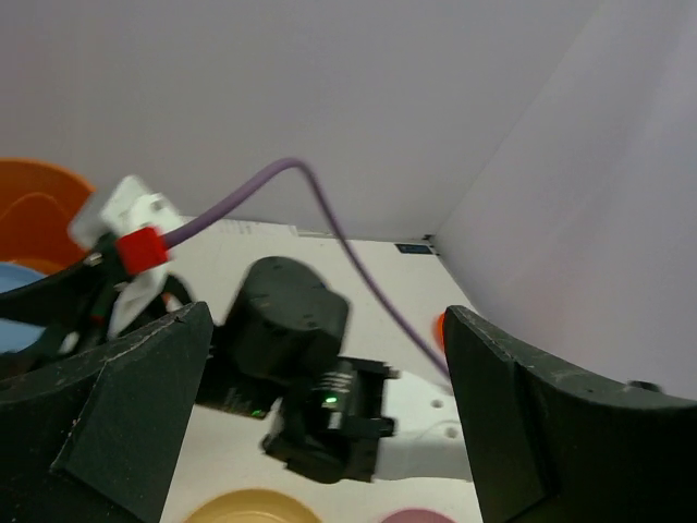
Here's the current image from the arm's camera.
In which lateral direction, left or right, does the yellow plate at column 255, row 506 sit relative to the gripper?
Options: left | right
left
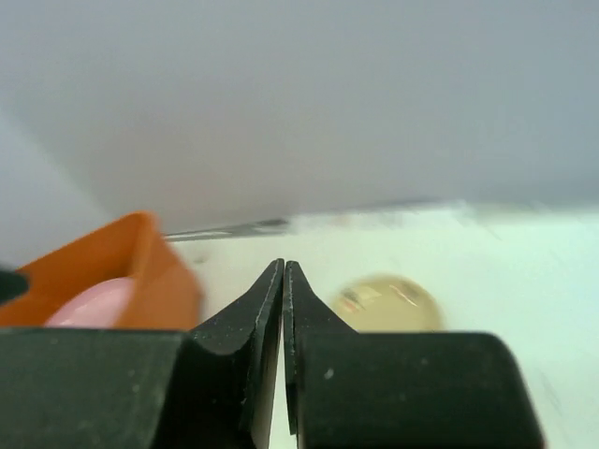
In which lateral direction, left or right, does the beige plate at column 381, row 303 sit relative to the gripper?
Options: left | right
right
